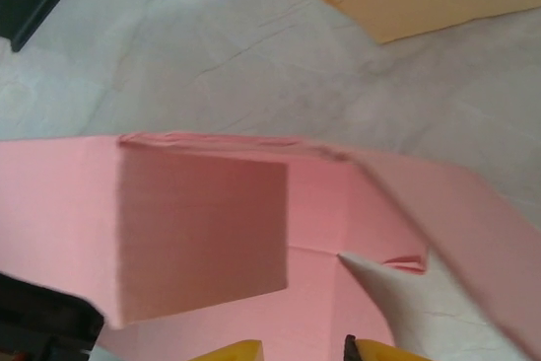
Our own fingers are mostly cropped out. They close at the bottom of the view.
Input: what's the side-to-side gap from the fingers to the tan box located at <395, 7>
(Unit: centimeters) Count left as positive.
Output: -2.8
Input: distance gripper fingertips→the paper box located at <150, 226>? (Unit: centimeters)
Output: 4.8
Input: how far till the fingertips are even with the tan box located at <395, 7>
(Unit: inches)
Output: 2.7
